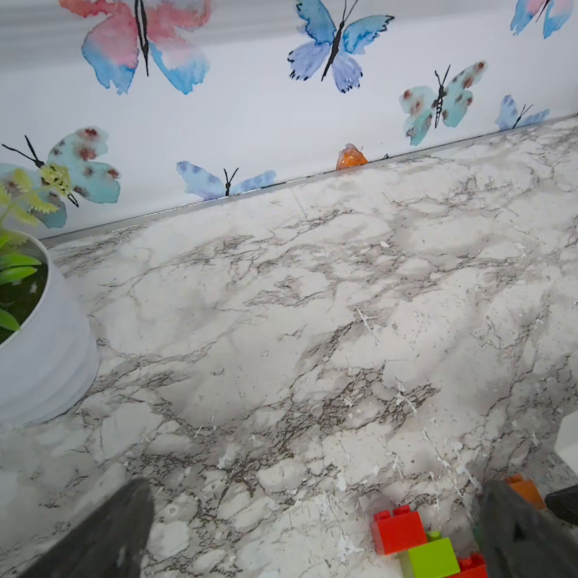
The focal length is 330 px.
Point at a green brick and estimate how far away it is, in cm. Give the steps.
Location: (429, 563)
Endpoints: (401, 566), (453, 549)
Apparent size = √((453 − 401)² + (566 − 549)²) = 55 px
Physical size ≈ 3.8 cm
Depth = focal length × physical size / apparent size = 330 × 3.8 / 55 = 22.8 cm
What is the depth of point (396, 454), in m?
0.293
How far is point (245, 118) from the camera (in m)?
0.431
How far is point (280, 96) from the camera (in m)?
0.428
